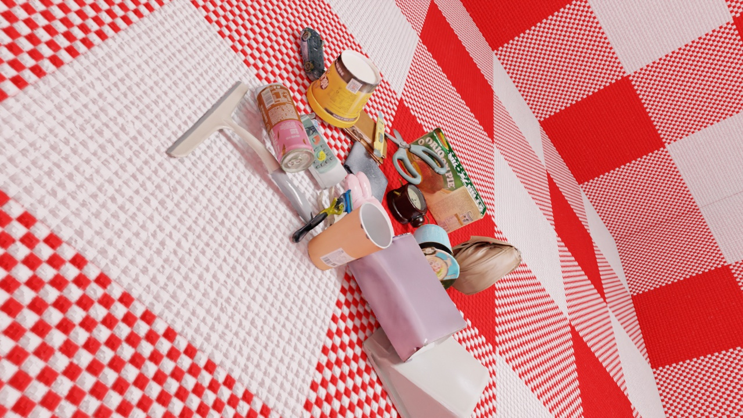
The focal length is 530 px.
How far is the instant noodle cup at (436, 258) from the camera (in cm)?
109.6
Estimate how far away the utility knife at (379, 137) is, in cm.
117.6
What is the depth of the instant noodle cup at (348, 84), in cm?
106.1
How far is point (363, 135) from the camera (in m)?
1.156
